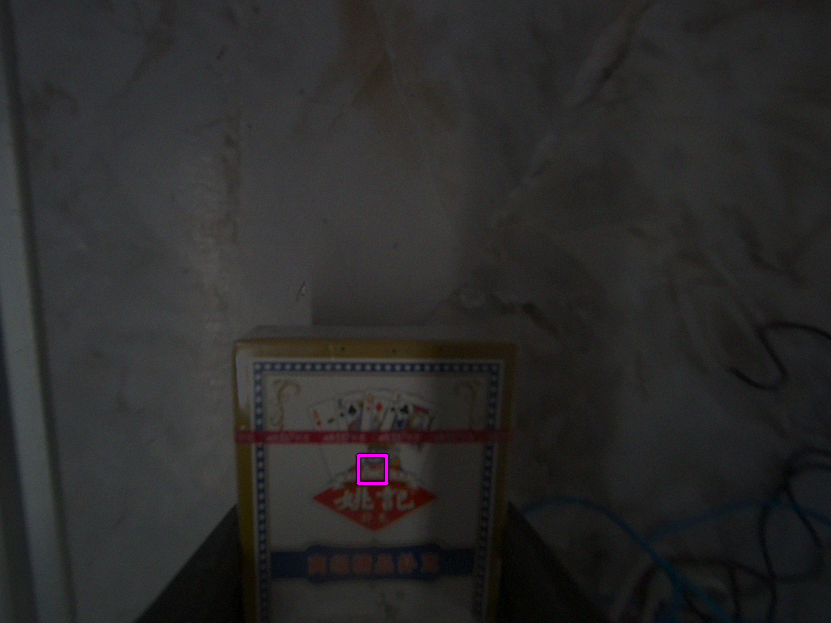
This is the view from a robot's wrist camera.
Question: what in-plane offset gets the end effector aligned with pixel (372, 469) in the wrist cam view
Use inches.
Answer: Move 0.0 in to the left and 1.1 in up to align with pixel (372, 469).

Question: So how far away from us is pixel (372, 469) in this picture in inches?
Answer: The depth is 3.0 in.

